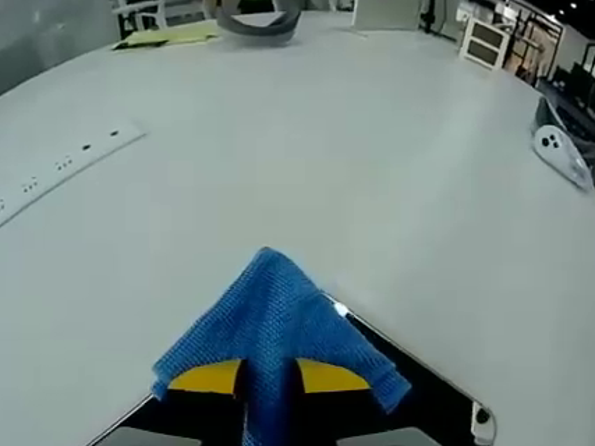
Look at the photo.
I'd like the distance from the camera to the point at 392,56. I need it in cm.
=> 59.2
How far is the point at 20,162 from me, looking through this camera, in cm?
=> 22.0
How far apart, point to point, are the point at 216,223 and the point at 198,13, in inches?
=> 107.4
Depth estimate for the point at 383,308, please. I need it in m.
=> 0.162
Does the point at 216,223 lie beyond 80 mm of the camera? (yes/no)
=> yes
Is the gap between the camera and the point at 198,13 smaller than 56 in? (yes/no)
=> no
